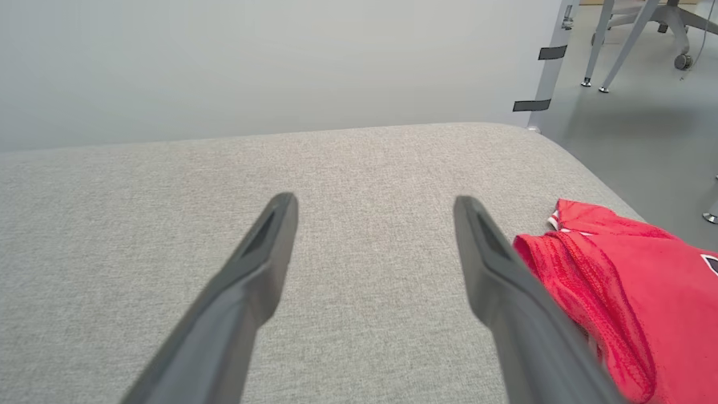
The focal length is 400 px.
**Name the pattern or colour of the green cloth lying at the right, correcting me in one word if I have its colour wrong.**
Red

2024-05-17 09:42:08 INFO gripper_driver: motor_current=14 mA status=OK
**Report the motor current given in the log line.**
14 mA

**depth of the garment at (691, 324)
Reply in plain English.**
The garment at (691, 324) sits about 214 millimetres away.

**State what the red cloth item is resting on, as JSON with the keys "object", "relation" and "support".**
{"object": "red cloth item", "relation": "on", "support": "grey fabric-like surface"}

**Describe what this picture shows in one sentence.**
Two grey gripper fingers reach over a light grey fabric-like surface with a crumpled red cloth item at the right, a pale panel behind it, and furniture legs on a grey floor in the background.

